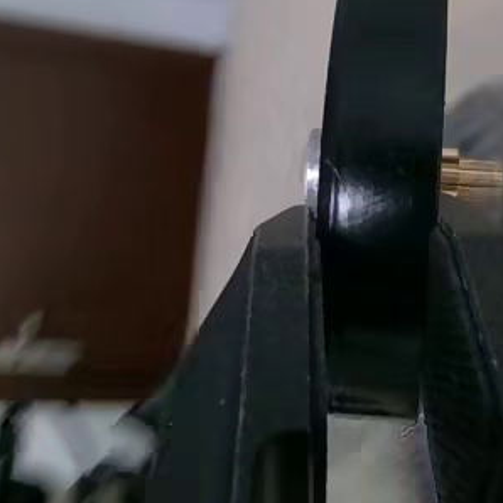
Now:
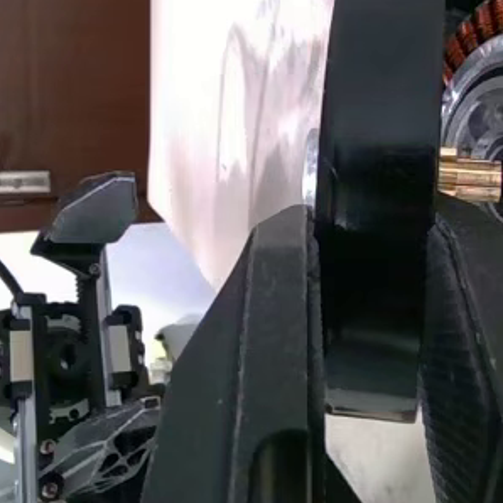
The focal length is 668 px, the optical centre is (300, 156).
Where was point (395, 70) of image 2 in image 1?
moved
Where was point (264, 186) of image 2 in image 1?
hidden
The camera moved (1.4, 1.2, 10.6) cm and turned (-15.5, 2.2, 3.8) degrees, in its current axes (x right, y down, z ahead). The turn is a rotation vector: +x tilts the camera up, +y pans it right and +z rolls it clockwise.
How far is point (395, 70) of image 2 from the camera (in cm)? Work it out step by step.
In image 1: it moved, so can't triangulate
Estimated depth ~ 8.5 cm
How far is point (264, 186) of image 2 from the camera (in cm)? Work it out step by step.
In image 1: hidden, so can't triangulate
Estimated depth ~ 37.8 cm
